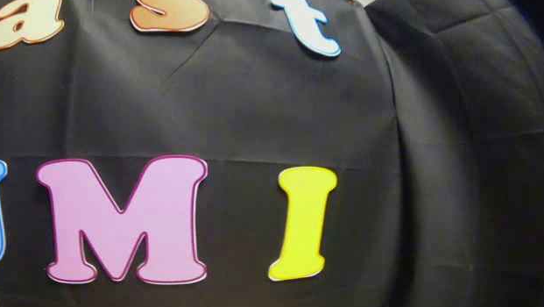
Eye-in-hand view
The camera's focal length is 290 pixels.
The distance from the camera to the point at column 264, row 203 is 61.8 centimeters.
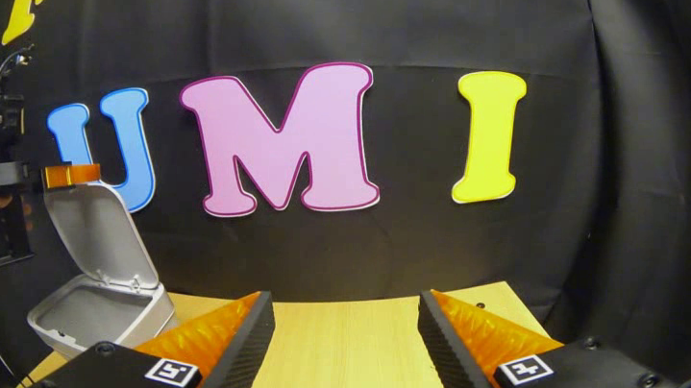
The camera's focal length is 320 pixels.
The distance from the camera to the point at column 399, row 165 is 57.9 centimeters.
